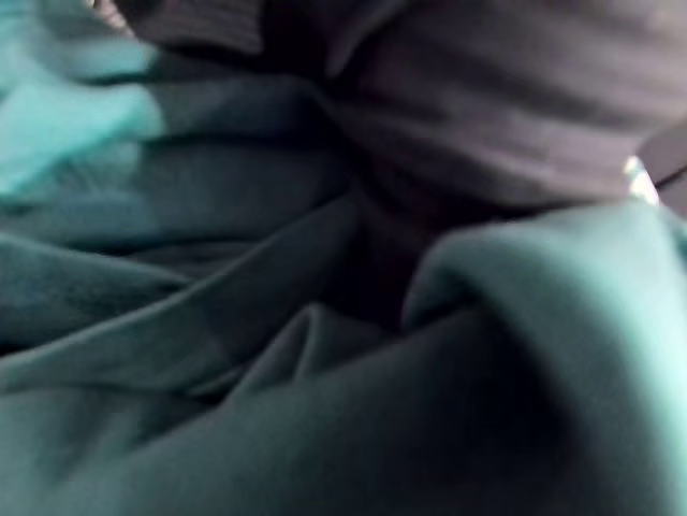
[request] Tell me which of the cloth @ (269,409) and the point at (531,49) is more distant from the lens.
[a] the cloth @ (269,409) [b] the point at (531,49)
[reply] [b] the point at (531,49)
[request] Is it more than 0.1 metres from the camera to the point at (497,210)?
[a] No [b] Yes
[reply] [a] No
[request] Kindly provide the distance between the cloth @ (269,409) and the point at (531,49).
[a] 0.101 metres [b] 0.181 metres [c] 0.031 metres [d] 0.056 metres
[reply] [a] 0.101 metres
